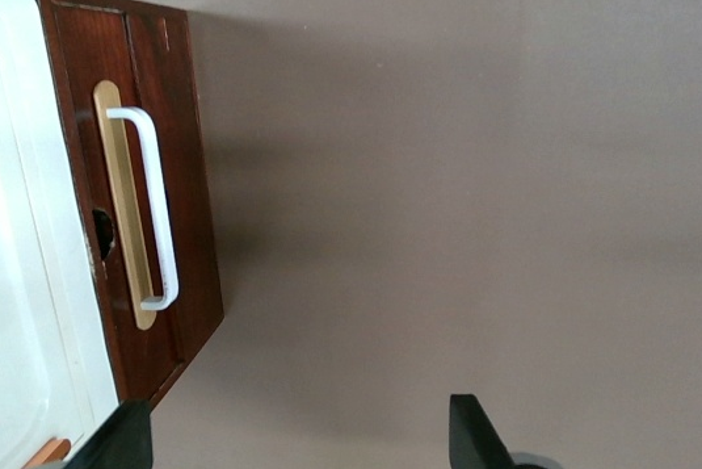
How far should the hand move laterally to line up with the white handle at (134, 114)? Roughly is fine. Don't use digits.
Left by fourteen centimetres.

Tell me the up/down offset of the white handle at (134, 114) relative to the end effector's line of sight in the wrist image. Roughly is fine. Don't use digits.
Up by nine centimetres.

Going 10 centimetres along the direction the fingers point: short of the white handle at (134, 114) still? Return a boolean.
True

